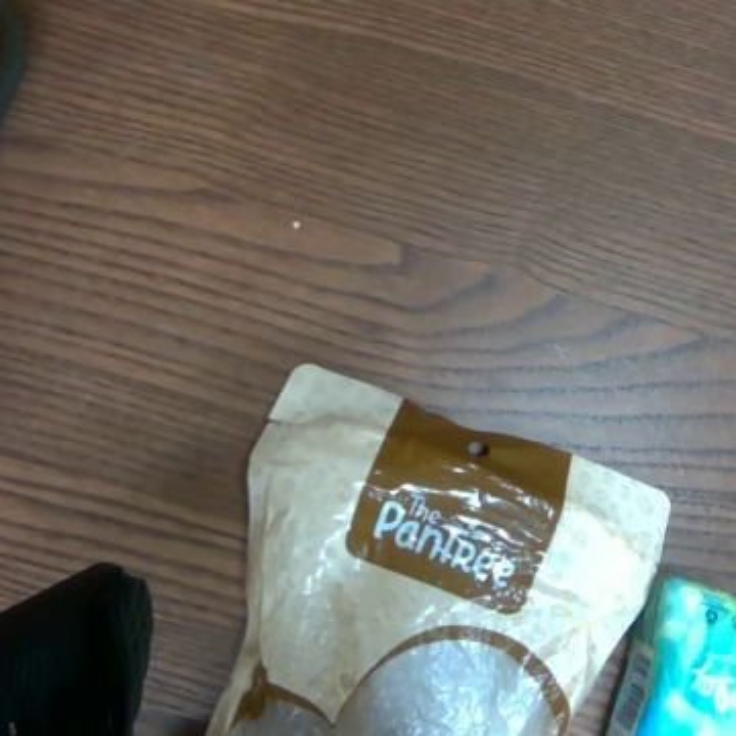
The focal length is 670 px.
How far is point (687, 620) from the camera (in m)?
0.233
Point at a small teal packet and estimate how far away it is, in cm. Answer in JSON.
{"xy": [702, 659], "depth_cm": 23.1}
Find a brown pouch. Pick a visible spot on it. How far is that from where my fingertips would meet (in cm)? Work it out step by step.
Where the fingertips would meet: pixel (454, 604), depth ≈ 9.5 cm
Brown pouch: pixel (426, 583), depth ≈ 22.6 cm
Forward = object depth − fingertip depth = 22.6 − 9.5 = 13.1 cm
Right of the fingertips ≈ -1.1 cm
Down from the fingertips ≈ 3.9 cm
Distance = √(forward² + right² + down²) = √(13.1² + (-1.1)² + 3.9²) = 13.7 cm
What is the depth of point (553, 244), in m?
0.279
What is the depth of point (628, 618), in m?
0.242
